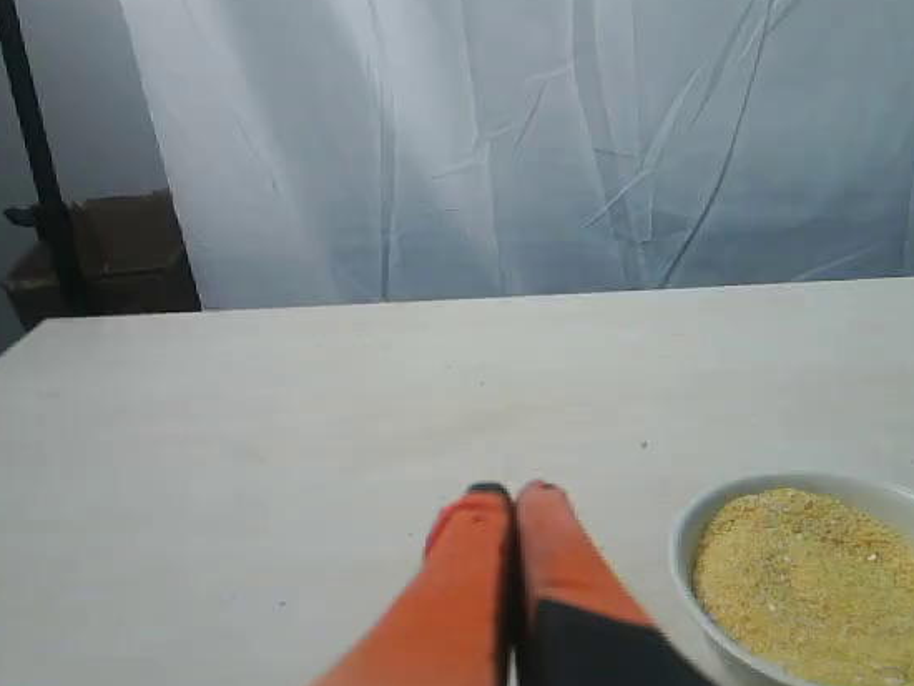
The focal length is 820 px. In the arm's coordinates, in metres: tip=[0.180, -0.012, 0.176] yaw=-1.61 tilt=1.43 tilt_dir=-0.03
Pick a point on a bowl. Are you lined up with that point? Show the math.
Bowl: at (853, 607)
Going straight down, the gripper lands: below the picture
Gap right in the picture ≈ 0.119 m
Gap up in the picture ≈ 0.130 m
Picture right, in the arm's axes = (cos(yaw), sin(yaw)) = (cos(-1.61), sin(-1.61)) = (-0.039, -0.999)
Picture up, in the arm's axes = (-sin(yaw), cos(yaw)) = (0.999, -0.039)
Move = gap right × picture right + gap up × picture up = 0.119 × (-0.039, -0.999) + 0.130 × (0.999, -0.039) = (0.125, -0.124) m
Goal = tip + move = (0.180, -0.012) + (0.125, -0.124) = (0.305, -0.136) m
Length of the move = √(0.125² + (-0.124)²) = 0.176 m
Lined up (within 0.02 m)? 0.176 ≥ 0.02, so no
